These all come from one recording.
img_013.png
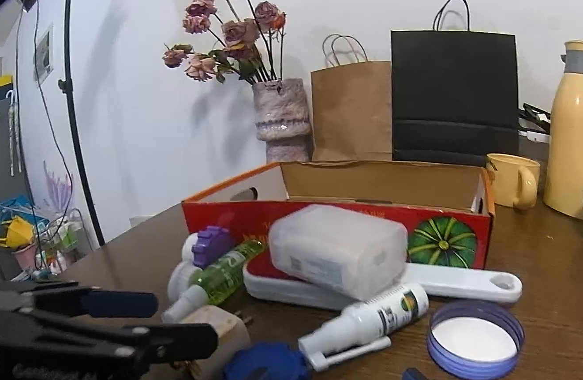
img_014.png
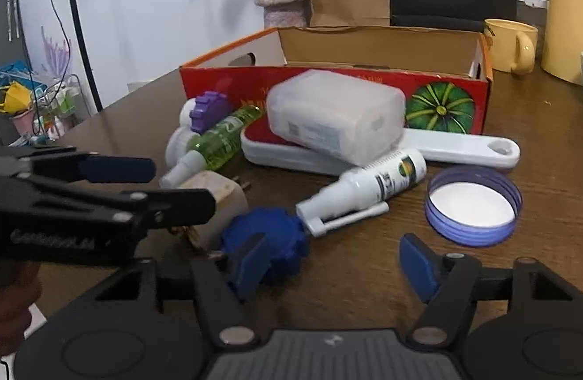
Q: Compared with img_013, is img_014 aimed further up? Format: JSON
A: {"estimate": "no"}
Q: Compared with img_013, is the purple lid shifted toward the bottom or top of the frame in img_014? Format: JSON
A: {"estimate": "top"}
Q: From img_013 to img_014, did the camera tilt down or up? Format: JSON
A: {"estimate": "down"}
